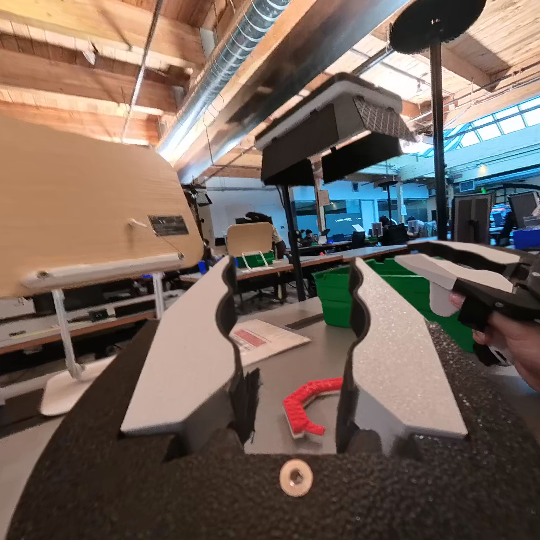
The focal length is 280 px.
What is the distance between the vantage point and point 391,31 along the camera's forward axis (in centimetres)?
139.3

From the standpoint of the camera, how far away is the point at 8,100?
4.52 metres

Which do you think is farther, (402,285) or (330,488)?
(402,285)

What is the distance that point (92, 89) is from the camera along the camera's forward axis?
396.8 centimetres

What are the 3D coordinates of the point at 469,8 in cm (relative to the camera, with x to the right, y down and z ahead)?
(90.6, -117.4, 124.7)

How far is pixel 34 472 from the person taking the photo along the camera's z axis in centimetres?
5.6

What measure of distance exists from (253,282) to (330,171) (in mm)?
1396

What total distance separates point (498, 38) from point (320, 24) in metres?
3.35

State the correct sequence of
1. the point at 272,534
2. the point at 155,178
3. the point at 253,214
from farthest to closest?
the point at 253,214
the point at 155,178
the point at 272,534

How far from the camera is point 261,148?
2.169 feet

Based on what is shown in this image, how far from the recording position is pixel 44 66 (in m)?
3.72

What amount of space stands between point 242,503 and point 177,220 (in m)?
0.55

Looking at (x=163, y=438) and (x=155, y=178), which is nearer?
(x=163, y=438)

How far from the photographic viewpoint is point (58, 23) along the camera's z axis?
9.093 ft

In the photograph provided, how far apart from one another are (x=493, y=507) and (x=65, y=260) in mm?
470

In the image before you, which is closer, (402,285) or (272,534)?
(272,534)

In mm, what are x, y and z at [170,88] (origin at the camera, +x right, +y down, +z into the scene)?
(-1421, -2626, 4373)

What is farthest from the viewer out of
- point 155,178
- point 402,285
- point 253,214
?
point 253,214

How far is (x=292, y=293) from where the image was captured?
4.71m

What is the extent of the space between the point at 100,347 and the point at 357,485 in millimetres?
1839

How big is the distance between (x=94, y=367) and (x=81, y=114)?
19.306 feet

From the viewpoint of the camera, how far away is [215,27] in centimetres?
344.6

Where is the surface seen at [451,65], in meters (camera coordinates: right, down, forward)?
(2.716, -3.010, 4.067)
